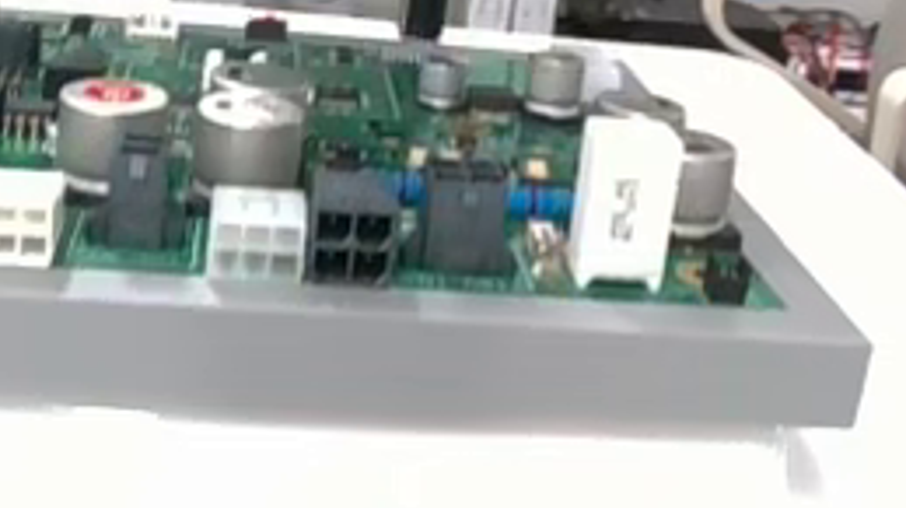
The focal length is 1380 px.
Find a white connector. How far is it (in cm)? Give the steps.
Pixel: (246, 236)
Endpoints: (208, 234), (306, 234)
Size in pixels = 306 − 208 = 98 px
True size ≈ 1.4 cm
Distance from the camera = focal length × true size / size in pixels = 1380 × 1.4 / 98 = 19.7 cm
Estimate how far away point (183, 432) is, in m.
0.22
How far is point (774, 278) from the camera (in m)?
0.24
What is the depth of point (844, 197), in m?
0.76
